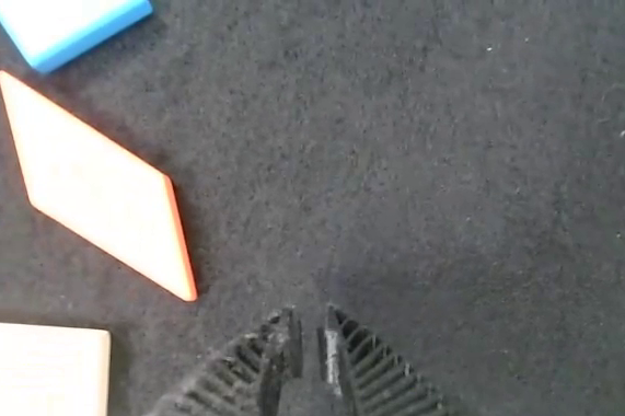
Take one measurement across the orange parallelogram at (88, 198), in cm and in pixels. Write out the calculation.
True span ≈ 2.6 cm
Endpoints: (70, 228), (122, 148)
Apparent span = √((122 − 70)² + (228 − 148)²) = 95 px
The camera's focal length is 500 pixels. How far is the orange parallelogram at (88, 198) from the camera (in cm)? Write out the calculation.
Distance from the camera = focal length × true span / apparent span = 500 × 2.6 / 95 = 13.7 cm
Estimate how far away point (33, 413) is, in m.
0.14
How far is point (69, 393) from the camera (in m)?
0.14
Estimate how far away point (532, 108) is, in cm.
15.0
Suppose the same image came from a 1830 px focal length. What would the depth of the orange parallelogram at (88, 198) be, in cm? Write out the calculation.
Distance from the camera = focal length × true span / apparent span = 1830 × 2.6 / 95 = 50.1 cm
